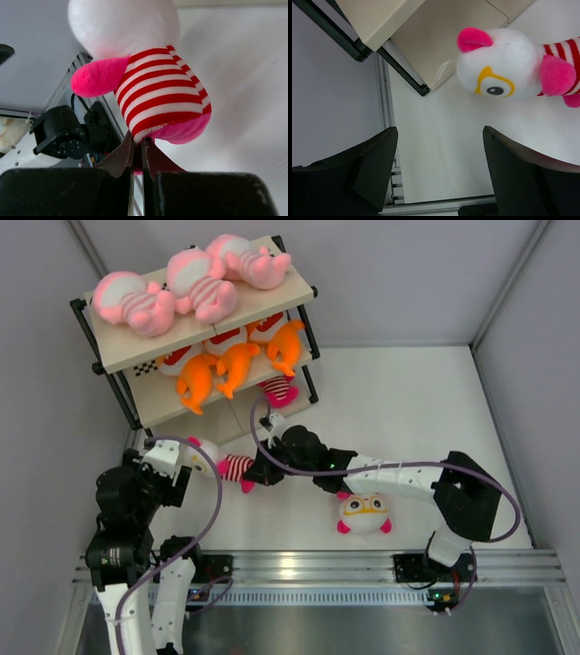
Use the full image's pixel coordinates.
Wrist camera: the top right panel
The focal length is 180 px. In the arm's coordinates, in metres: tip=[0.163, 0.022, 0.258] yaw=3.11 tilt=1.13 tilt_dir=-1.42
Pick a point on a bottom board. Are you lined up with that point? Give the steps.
Bottom board: at (445, 40)
Where the gripper would land if it went straight down: (482, 142)
Offset right in the picture: about -0.069 m
Offset up in the picture: about 0.237 m
Picture right, in the arm's axes = (cos(yaw), sin(yaw)) = (cos(3.11), sin(3.11)) = (-1.000, 0.032)
Picture up, in the arm's axes = (-sin(yaw), cos(yaw)) = (-0.032, -1.000)
Move = offset right * picture right + offset up * picture up = -0.069 * (-1.000, 0.032) + 0.237 * (-0.032, -1.000) = (0.061, -0.239) m
Goal = tip + move = (0.163, 0.022) + (0.061, -0.239) = (0.224, -0.217) m
Length of the move = sqrt(0.061^2 + (-0.239)^2) = 0.247 m
Lined up (within 0.02 m)? 0.247 >= 0.02, so no
